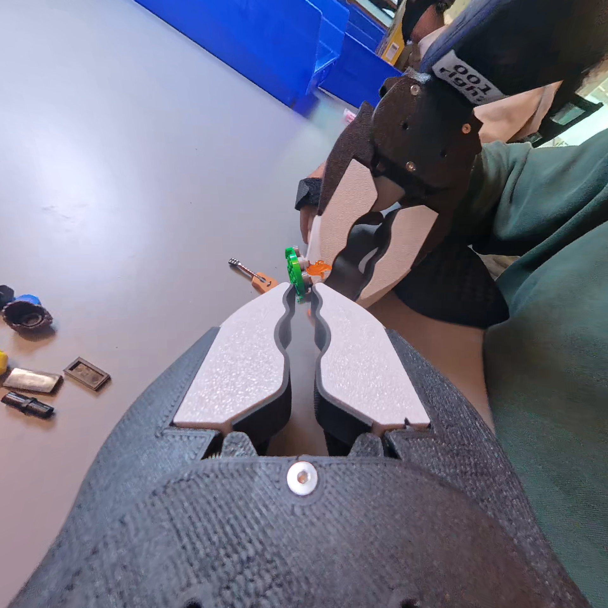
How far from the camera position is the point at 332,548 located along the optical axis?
1.63 inches

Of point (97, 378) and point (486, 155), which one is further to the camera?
point (486, 155)

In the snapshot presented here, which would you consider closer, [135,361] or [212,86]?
[135,361]

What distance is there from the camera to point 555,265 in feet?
0.832

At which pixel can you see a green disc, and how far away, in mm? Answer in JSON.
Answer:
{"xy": [294, 273], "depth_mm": 130}

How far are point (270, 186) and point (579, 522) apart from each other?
1.089 ft

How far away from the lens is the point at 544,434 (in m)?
0.185

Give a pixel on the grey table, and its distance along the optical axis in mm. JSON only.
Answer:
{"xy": [131, 164], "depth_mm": 189}

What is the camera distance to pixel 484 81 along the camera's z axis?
128 mm

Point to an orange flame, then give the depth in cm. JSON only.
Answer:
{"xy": [318, 267], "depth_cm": 14.0}

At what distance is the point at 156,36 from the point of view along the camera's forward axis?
30.4 centimetres

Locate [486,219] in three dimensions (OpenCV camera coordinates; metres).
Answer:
(0.232, -0.108, 0.325)

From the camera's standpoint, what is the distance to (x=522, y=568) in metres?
0.040

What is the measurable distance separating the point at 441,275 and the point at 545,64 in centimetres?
19.1

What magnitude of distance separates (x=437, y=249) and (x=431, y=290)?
77 millimetres

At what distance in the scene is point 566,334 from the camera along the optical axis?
202 millimetres

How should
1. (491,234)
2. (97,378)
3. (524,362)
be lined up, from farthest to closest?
(491,234) > (524,362) > (97,378)

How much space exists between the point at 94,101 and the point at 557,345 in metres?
0.420

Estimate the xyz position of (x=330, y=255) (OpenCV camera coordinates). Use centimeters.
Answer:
(1.7, -3.2, 16.9)

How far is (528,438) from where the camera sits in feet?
0.633
